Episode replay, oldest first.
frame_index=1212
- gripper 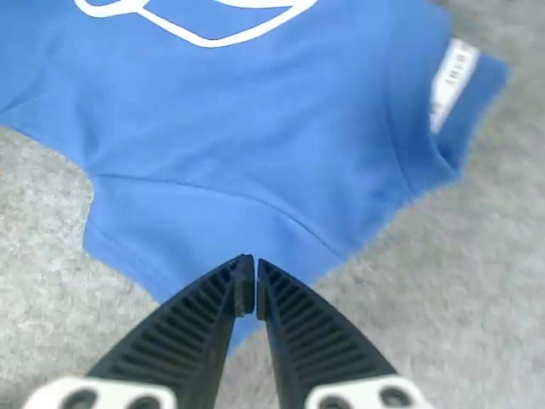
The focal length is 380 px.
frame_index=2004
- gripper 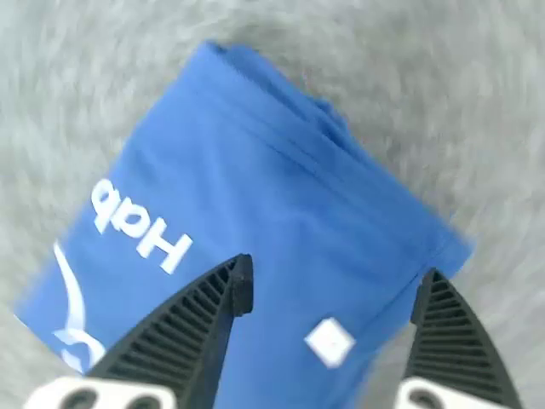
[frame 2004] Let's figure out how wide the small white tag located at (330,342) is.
About 0.020 metres
